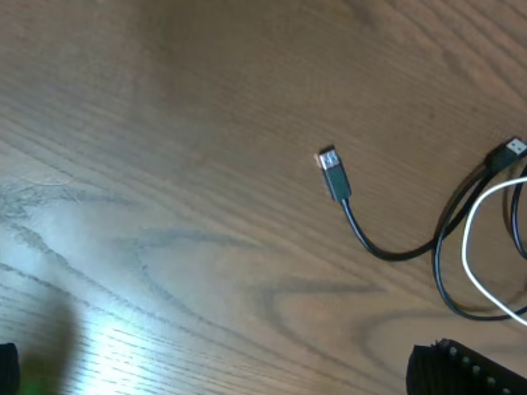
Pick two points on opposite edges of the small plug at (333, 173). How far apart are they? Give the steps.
Actual span ≈ 4.2 cm
Edge pixels: (324, 149), (344, 199)
Span in the image = √((344 − 324)² + (199 − 149)²) = 54 px
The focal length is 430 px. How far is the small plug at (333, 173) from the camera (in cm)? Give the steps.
Distance = focal length × actual span / span in the image = 430 × 4.2 / 54 = 33.4 cm
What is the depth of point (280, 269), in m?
0.345
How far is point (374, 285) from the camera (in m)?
0.364
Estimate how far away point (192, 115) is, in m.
0.304
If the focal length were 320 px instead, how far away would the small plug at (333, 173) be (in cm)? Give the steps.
Distance = focal length × actual span / span in the image = 320 × 4.2 / 54 = 24.9 cm
